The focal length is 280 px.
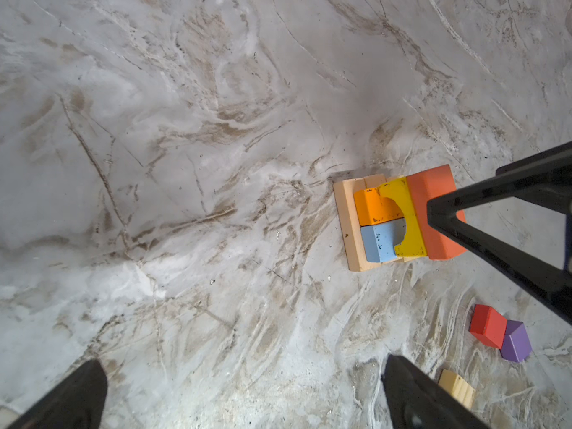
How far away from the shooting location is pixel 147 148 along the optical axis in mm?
195

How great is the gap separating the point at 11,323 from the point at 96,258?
5.5 centimetres

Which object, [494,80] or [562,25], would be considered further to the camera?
[562,25]

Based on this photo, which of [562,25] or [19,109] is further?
[562,25]

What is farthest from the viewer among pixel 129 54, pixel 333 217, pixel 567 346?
pixel 567 346

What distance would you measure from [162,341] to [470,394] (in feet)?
0.954

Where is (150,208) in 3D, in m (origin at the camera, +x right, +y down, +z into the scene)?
(-0.096, -0.004, 0.191)

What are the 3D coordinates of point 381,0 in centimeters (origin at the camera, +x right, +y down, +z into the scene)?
(10.3, -22.1, 33.4)

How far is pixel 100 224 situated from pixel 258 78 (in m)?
0.168

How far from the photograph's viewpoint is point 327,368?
0.795ft

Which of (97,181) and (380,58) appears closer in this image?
(97,181)

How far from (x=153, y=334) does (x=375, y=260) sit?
0.180 m

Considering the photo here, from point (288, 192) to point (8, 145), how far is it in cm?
19.7

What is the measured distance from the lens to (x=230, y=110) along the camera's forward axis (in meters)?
0.230

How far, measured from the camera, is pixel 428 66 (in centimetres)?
35.6

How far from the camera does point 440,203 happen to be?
0.172 metres

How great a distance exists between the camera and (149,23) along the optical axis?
207mm

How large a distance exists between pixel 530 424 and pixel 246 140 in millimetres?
428

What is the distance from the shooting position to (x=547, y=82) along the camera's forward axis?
482 mm

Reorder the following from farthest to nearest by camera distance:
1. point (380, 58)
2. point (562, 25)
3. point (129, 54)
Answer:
point (562, 25)
point (380, 58)
point (129, 54)

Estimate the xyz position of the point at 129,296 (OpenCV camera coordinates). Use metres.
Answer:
(-0.105, 0.052, 0.178)

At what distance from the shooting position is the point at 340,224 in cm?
26.4

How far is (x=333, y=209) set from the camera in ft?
0.872
